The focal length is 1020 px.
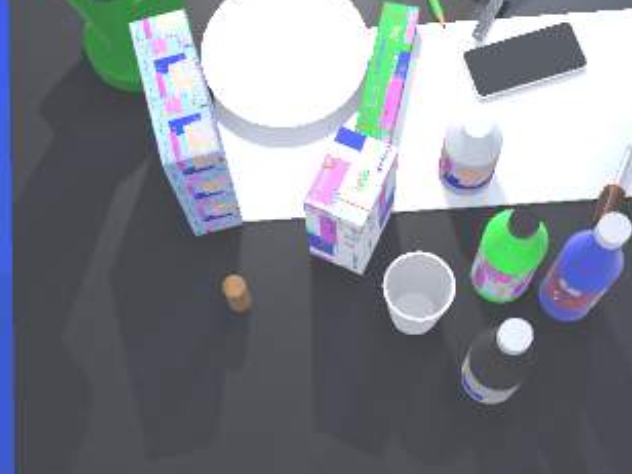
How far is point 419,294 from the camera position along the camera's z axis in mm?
1153

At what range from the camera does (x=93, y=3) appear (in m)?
1.124

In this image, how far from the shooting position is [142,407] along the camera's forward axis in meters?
1.128

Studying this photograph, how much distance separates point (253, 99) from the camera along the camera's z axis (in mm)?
1233

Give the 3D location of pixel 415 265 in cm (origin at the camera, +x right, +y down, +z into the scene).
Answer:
(10.6, 3.1, 108.6)

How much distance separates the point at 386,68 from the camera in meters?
1.205

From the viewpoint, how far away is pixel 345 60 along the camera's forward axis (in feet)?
4.074

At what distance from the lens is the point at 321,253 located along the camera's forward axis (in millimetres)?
1157

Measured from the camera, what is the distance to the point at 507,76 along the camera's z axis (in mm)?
1228

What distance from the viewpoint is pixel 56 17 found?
4.246ft

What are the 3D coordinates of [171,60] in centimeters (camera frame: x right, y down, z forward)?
(-14.6, -17.7, 102.6)
